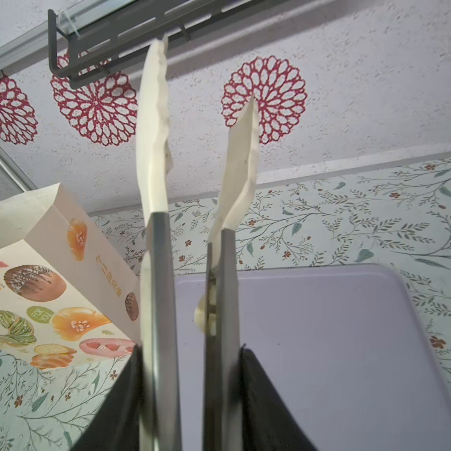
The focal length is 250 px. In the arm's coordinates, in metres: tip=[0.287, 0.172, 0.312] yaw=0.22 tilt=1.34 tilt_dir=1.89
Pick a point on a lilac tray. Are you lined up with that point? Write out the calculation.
Lilac tray: pixel (333, 334)
Going straight down, the gripper lands at: (191, 363)
Error right in the picture ≈ 0.088 m
Error up in the picture ≈ 0.126 m
Picture right, in the arm's axes = (cos(yaw), sin(yaw)) = (cos(0.22), sin(0.22)) = (0.976, 0.218)
Picture up, in the arm's axes = (-sin(yaw), cos(yaw)) = (-0.218, 0.976)
Move = error right × picture right + error up × picture up = 0.088 × (0.976, 0.218) + 0.126 × (-0.218, 0.976) = (0.058, 0.142) m
Goal = tip + move = (0.287, 0.172) + (0.058, 0.142) = (0.345, 0.314) m
Length of the move = √(0.058² + 0.142²) = 0.153 m
Lined up (within 0.02 m)? 0.153 ≥ 0.02, so no
